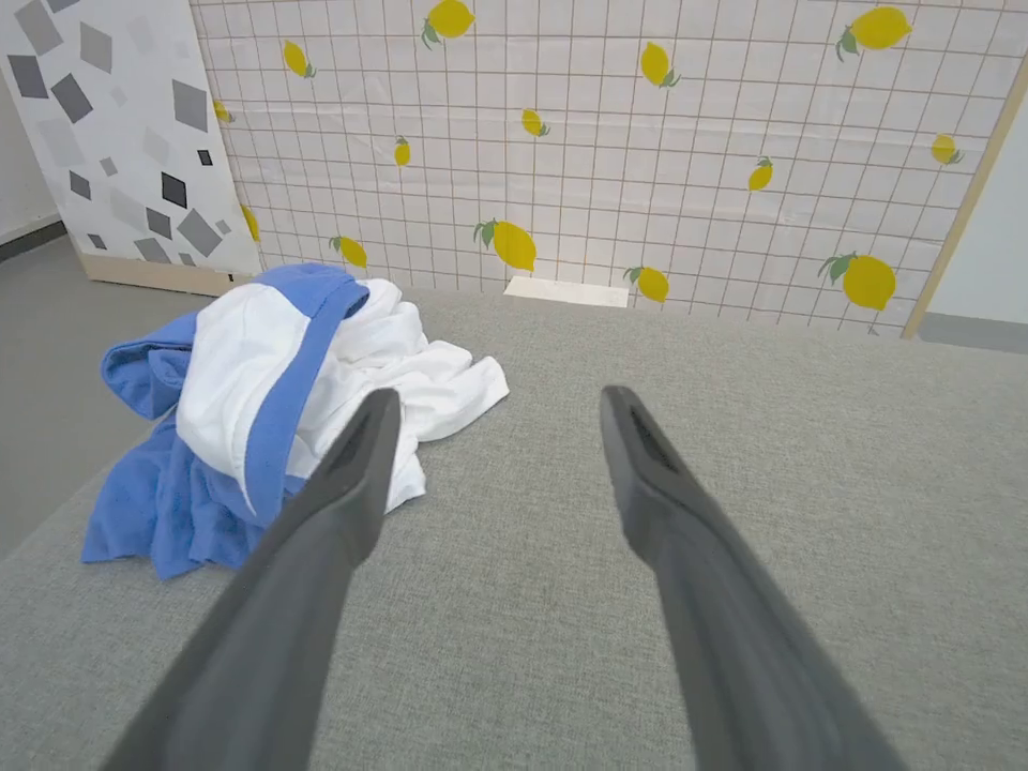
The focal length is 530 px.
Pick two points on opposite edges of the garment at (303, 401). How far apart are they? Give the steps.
Actual span ≈ 18.5 cm
Endpoints: (178, 407), (507, 392)
Apparent span = √((507 − 178)² + (407 − 392)²) = 329 px
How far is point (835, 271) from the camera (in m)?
0.848
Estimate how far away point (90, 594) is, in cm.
24.7
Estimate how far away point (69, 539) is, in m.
0.281
